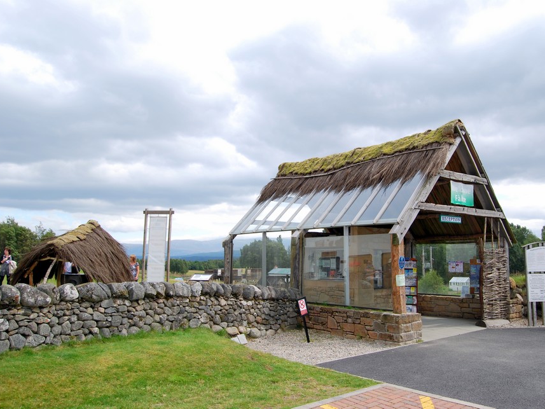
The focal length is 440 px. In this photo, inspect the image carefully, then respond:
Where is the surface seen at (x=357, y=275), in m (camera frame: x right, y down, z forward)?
(2.15, 1.79, 11.04)

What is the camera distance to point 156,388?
20.0 ft

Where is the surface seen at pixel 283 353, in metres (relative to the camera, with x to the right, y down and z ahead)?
(0.24, 3.13, 9.29)

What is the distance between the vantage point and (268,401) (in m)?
5.74

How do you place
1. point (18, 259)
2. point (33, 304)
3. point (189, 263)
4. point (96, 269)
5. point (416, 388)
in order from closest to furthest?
1. point (416, 388)
2. point (33, 304)
3. point (96, 269)
4. point (18, 259)
5. point (189, 263)

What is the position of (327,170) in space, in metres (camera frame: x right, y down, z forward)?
(1.79, -1.12, 14.36)

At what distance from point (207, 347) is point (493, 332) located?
7457 millimetres

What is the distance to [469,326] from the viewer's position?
12.2 m

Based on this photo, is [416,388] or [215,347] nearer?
[416,388]

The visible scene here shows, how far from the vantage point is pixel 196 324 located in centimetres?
1032

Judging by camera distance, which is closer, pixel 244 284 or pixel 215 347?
pixel 215 347

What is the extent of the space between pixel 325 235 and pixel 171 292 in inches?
192

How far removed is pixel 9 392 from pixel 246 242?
887 centimetres

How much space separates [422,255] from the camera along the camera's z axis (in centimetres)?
1550

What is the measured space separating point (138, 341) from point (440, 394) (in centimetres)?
554

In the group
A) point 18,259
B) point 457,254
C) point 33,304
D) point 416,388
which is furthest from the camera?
point 18,259

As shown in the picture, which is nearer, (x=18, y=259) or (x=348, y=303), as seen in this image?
(x=348, y=303)

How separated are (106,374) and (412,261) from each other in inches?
354

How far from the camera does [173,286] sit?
32.9 feet

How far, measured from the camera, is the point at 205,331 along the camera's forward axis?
1014 cm

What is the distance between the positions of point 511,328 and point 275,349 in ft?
22.3

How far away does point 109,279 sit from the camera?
1119 centimetres

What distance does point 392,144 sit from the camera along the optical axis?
1274cm
